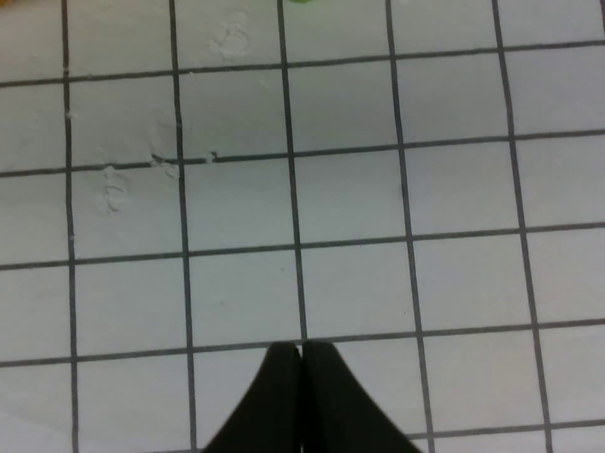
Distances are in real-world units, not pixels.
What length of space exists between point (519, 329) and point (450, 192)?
0.214 feet

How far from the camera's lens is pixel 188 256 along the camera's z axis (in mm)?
245

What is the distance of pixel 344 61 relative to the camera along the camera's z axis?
0.847 ft

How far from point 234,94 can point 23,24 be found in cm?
10.0

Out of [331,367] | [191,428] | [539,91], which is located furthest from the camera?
[539,91]

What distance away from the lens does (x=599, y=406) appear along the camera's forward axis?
0.806 ft

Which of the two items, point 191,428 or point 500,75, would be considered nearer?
point 191,428

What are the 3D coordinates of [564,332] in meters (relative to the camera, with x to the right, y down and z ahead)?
(0.112, 0.045, 0.249)

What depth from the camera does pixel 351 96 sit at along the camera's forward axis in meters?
0.257

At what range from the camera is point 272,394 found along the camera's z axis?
0.298 ft

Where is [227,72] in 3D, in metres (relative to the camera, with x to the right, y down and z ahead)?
(-0.033, -0.069, 0.256)

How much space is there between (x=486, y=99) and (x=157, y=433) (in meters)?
0.203

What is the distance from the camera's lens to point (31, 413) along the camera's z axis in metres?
0.235

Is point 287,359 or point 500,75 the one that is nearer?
point 287,359

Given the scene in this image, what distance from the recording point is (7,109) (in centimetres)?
25.0

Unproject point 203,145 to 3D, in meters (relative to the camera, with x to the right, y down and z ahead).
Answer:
(-0.044, -0.036, 0.251)

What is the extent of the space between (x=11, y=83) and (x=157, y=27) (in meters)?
0.069

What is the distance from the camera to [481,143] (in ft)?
0.841

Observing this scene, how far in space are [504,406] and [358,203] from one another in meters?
0.106

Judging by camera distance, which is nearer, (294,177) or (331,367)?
(331,367)

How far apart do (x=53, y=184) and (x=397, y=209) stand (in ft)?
0.494

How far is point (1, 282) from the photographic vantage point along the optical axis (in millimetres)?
241

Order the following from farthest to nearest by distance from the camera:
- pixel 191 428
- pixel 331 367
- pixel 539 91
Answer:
pixel 539 91
pixel 191 428
pixel 331 367
